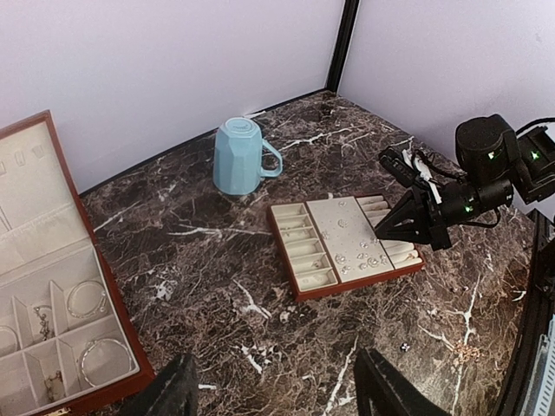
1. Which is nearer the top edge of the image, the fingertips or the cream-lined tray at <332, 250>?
the cream-lined tray at <332, 250>
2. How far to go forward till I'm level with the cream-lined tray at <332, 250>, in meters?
approx. 0.287 meters
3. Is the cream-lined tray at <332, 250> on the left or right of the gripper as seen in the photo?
right
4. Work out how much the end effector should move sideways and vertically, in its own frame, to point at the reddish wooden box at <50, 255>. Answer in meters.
left by 0.280 meters; down by 0.088 meters
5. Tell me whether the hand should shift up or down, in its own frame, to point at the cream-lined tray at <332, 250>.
down
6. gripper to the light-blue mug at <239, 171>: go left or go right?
left
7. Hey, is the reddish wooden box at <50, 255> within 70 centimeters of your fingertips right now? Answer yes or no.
yes
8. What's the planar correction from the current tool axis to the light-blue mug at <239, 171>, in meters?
left by 0.052 meters; down by 0.044 meters
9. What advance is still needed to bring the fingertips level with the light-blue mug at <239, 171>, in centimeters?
approx. 38.0 centimeters
